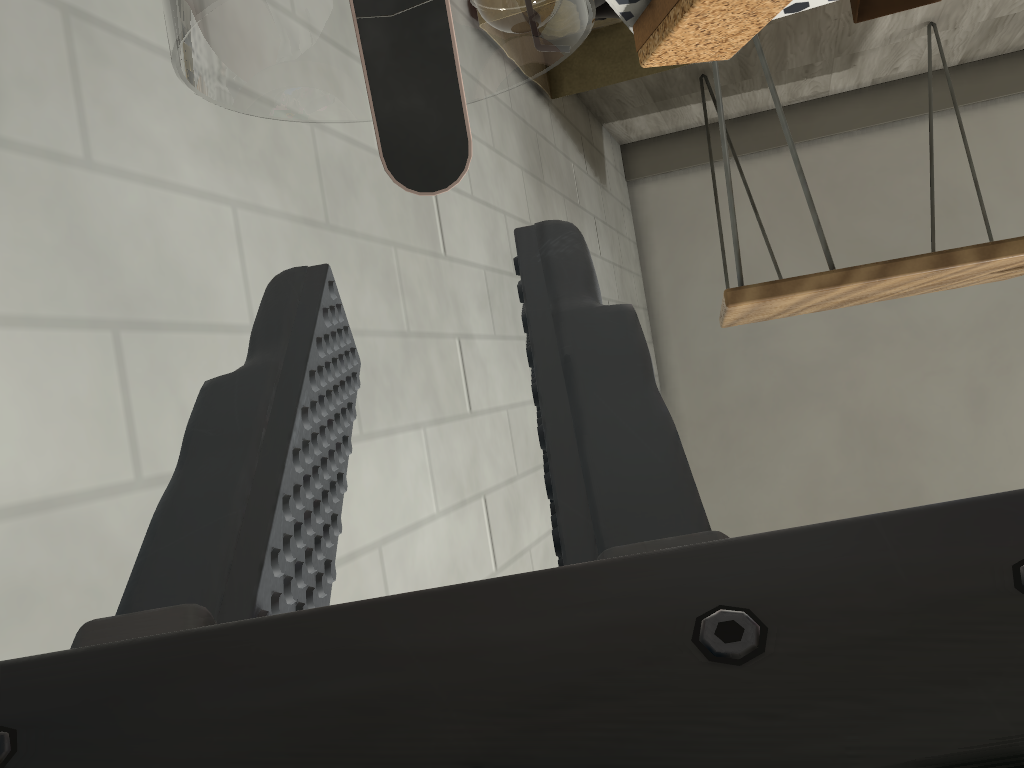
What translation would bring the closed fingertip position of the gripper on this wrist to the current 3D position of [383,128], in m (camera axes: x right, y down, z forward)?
(-0.014, -0.039, 0.040)

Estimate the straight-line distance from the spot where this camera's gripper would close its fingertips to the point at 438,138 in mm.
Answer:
55

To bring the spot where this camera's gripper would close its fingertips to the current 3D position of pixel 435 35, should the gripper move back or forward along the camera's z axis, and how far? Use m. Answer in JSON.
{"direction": "forward", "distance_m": 0.034}

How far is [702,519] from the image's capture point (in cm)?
8.6

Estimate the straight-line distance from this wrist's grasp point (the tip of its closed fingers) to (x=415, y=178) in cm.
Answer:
5.2

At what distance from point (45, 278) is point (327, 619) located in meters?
0.36

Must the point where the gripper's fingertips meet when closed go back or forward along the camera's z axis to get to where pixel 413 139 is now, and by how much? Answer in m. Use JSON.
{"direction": "forward", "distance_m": 0.040}

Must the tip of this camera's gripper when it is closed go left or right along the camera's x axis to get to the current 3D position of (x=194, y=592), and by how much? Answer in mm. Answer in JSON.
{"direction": "left", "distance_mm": 18}

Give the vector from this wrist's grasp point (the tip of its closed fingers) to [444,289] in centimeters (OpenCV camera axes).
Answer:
(-4.7, -7.0, 66.7)

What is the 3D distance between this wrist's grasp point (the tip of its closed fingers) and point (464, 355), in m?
0.69

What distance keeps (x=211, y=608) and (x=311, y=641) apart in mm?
26

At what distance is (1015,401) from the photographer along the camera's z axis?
1799mm

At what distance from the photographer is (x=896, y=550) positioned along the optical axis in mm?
63

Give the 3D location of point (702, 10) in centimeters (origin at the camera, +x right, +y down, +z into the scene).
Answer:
(10.4, -20.3, 50.1)

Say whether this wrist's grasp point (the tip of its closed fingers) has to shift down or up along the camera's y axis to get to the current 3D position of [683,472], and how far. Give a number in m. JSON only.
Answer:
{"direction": "down", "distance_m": 0.023}

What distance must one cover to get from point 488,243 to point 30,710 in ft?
3.01

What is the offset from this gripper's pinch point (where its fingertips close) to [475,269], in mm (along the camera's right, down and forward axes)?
(-23, -99, 760)

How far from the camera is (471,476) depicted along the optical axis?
0.81 meters

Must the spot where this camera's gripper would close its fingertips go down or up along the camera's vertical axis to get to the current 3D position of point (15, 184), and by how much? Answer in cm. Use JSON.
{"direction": "up", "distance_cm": 6.6}

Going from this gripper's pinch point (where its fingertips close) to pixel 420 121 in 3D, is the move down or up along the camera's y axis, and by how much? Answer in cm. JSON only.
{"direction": "up", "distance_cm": 4.0}
